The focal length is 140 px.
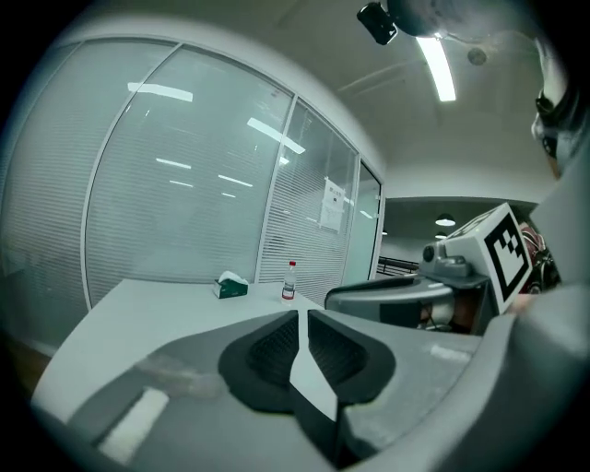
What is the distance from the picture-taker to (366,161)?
1674 millimetres

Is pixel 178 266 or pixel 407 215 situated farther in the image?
pixel 407 215

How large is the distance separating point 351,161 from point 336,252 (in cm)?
110.3

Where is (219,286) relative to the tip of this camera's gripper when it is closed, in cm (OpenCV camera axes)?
(-37.6, 16.5, 48.1)

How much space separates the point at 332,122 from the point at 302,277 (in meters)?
1.608

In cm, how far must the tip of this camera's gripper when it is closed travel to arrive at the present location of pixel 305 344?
40.6

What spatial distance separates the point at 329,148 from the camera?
1232mm

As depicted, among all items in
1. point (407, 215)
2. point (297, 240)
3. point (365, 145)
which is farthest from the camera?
point (407, 215)

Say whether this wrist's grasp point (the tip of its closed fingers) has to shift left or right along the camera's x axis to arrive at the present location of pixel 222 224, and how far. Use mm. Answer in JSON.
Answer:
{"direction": "left", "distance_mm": 446}

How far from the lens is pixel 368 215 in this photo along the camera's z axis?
189.3 cm

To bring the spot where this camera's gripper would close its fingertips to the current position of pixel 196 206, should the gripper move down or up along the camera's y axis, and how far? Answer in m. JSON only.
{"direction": "up", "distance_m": 0.235}

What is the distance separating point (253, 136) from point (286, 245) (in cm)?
80.5

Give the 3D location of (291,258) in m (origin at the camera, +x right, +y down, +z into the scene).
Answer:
(-0.047, 0.145, 1.080)

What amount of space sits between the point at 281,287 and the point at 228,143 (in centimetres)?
97.9

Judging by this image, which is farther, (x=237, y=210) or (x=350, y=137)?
(x=350, y=137)

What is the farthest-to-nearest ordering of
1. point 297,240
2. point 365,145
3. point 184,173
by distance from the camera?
1. point 365,145
2. point 297,240
3. point 184,173

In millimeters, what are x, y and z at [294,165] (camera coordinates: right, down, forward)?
(-25, -583, 1007)

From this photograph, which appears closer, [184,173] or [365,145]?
[184,173]

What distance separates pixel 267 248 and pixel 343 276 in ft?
3.411

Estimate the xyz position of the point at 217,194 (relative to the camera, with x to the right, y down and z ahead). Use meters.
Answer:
(-0.461, -0.259, 0.711)

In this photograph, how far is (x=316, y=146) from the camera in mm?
1123

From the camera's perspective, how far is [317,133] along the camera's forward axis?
3.664 ft

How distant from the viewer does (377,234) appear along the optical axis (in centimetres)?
212.9

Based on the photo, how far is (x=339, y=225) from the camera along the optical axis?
143.1cm

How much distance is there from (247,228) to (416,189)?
258.2 centimetres

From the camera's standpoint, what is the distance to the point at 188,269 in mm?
649

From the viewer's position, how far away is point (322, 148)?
3.843ft
